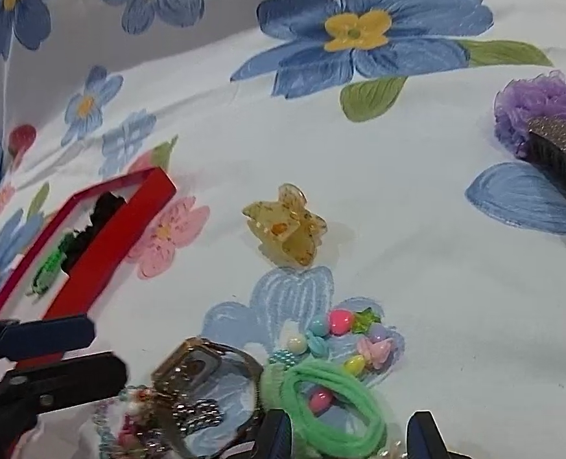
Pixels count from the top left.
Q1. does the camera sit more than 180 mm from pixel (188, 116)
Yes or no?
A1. Yes.

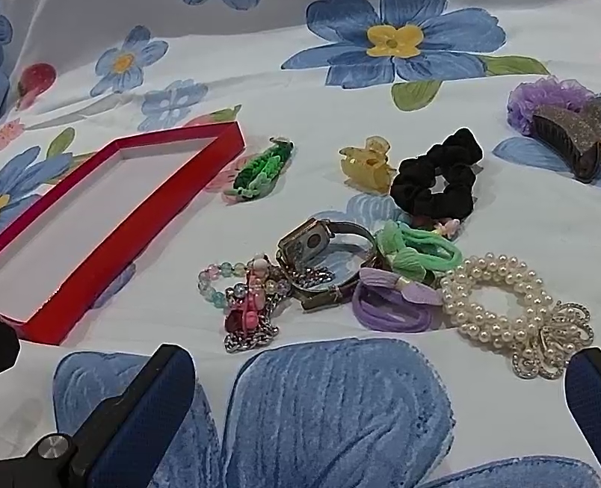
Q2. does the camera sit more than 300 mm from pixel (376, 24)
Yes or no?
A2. Yes.

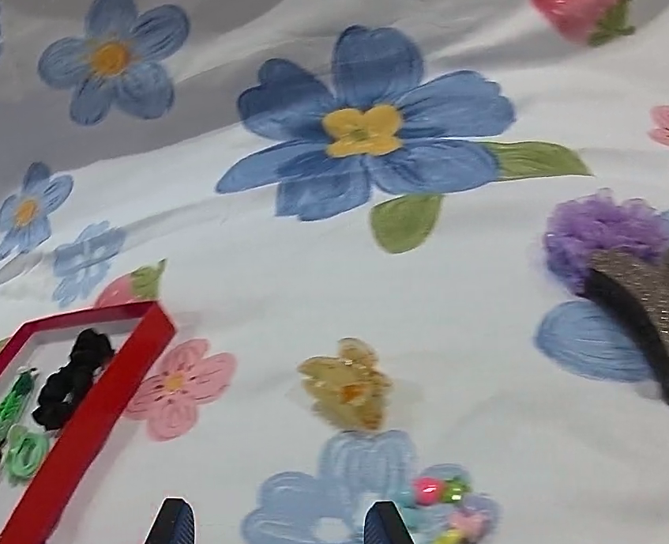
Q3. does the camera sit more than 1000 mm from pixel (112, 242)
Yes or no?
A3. No.

